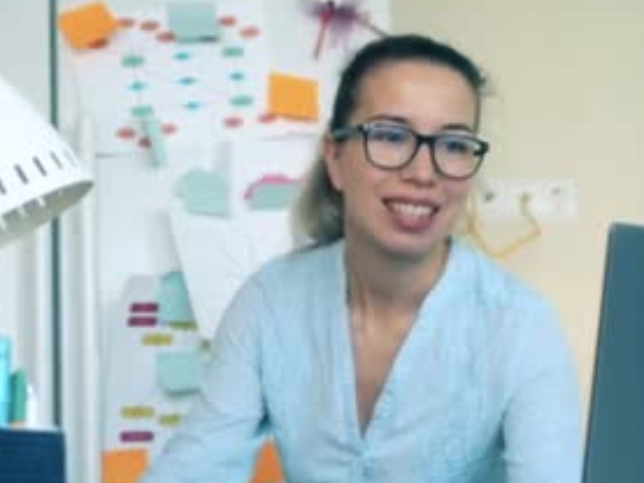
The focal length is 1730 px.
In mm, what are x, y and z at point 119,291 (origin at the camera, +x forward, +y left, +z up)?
(3057, 353, -88)

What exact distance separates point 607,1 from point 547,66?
0.23 meters

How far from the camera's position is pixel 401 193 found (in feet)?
6.39

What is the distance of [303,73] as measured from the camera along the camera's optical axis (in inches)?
127

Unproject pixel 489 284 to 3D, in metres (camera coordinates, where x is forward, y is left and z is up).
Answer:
(1.99, -0.19, -0.05)

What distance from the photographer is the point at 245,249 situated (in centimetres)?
309

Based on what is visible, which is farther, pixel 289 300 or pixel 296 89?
pixel 296 89

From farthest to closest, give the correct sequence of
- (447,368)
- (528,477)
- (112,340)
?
(112,340) > (447,368) > (528,477)

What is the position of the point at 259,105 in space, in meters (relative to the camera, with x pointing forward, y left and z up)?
(3.17, 0.11, 0.25)

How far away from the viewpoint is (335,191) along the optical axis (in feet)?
7.33

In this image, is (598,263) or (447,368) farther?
(598,263)

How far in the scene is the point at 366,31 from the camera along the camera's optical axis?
129 inches

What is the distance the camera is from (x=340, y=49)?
10.7ft

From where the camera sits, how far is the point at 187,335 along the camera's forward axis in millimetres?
3028

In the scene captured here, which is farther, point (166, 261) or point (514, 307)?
point (166, 261)

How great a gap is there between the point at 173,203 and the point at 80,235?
0.58 feet

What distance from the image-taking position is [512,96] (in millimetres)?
3656

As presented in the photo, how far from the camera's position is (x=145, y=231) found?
308 cm

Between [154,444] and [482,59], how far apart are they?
1.17 meters

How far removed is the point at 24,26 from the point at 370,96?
48.9 inches

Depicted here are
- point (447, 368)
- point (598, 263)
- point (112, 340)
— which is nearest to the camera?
point (447, 368)

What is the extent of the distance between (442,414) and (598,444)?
0.82m

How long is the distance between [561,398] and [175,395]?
1392 mm
